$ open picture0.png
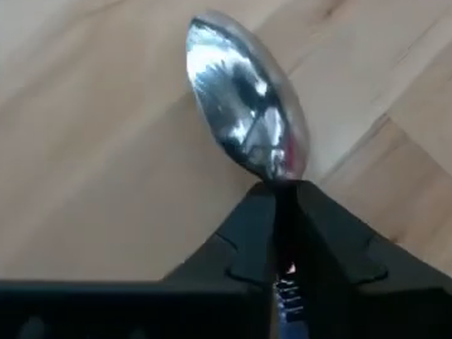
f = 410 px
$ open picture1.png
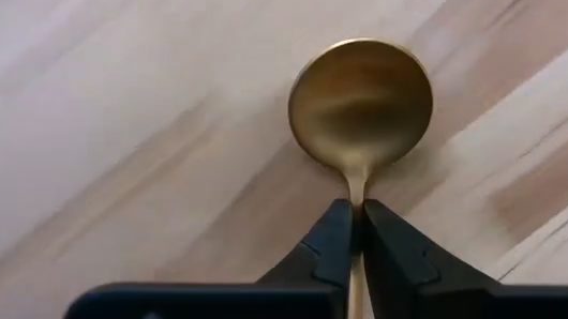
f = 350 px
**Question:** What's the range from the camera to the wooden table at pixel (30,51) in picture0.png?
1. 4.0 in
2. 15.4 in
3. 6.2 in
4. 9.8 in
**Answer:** 1

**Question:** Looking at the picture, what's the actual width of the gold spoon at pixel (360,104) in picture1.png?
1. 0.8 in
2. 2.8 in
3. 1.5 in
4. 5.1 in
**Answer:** 3

